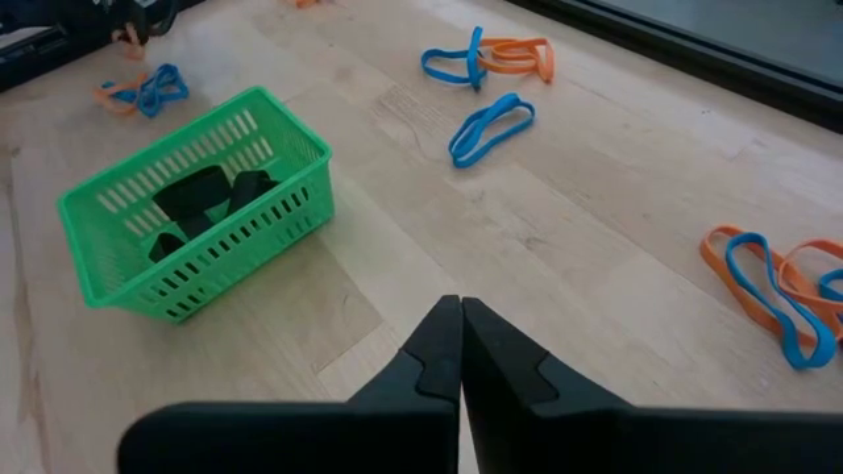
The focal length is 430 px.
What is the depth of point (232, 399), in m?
0.231
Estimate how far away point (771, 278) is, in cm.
21.4
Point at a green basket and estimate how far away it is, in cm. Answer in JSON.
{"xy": [250, 136], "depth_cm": 32.0}
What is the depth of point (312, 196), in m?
0.265
